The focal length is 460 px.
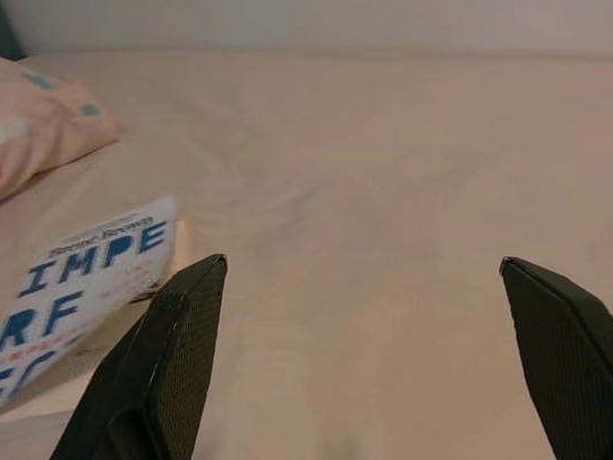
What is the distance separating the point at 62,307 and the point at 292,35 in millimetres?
676

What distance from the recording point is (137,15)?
0.868 m

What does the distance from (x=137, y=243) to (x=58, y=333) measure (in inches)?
3.69

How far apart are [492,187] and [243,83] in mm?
466

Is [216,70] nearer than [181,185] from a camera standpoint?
No

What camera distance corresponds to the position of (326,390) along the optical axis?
0.297 meters

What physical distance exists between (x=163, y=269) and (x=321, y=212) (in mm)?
178

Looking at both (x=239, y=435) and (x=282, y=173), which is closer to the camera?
(x=239, y=435)

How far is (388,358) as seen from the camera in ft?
1.032

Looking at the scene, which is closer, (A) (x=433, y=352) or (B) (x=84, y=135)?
(A) (x=433, y=352)

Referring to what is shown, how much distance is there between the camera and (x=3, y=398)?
0.289 metres

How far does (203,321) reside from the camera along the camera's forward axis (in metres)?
0.091

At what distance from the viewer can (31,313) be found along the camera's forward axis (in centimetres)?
35.3

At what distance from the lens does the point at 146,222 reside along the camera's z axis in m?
0.414

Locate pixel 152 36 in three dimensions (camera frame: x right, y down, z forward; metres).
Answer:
(-0.297, -0.373, 0.887)

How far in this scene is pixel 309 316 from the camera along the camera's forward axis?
35.2 cm

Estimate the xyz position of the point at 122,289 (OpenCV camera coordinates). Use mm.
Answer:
(-132, 43, 339)

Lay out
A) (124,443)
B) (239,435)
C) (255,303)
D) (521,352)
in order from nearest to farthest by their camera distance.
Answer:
(124,443) → (521,352) → (239,435) → (255,303)

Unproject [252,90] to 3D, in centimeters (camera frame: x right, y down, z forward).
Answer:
(-8.8, -22.9, 75.0)

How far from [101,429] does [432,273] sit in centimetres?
34.4

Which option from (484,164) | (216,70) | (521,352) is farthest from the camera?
(216,70)

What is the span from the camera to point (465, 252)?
0.399 m

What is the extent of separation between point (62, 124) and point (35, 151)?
5.1cm
